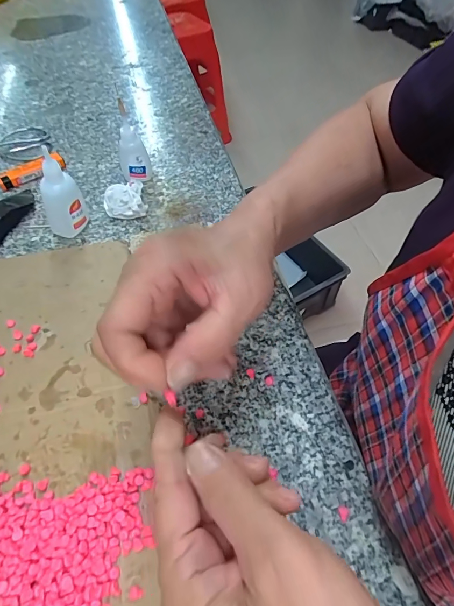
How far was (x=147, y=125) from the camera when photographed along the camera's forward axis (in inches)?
20.49

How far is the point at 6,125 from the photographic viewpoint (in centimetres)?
52.5

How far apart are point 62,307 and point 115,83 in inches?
18.70

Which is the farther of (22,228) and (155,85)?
(155,85)

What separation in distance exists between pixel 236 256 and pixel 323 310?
3.433 ft

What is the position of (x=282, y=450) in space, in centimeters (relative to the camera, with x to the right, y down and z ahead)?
(3.9, 10.3, 25.0)

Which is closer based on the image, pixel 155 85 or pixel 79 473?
pixel 79 473

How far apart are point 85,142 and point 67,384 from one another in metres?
0.37

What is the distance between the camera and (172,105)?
1.840ft

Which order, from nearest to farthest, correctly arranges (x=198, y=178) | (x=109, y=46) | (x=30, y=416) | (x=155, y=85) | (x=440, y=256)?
(x=440, y=256) < (x=30, y=416) < (x=198, y=178) < (x=155, y=85) < (x=109, y=46)

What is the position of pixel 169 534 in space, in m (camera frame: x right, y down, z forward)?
(-0.024, 0.096, 0.149)

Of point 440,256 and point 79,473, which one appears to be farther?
point 79,473

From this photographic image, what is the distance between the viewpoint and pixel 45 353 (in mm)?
294

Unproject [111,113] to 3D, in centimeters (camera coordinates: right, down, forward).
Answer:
(-17.6, -28.8, 54.2)

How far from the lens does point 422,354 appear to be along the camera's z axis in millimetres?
194

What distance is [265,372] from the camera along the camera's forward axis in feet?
0.94

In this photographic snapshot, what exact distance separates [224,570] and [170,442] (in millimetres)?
61

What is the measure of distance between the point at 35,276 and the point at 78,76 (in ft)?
1.52

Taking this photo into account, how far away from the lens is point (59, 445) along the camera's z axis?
0.25 metres

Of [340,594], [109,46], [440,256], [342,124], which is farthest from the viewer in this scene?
[109,46]

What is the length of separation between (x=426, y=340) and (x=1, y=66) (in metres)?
0.83

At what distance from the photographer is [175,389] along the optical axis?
178mm

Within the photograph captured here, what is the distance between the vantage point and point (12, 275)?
346 millimetres
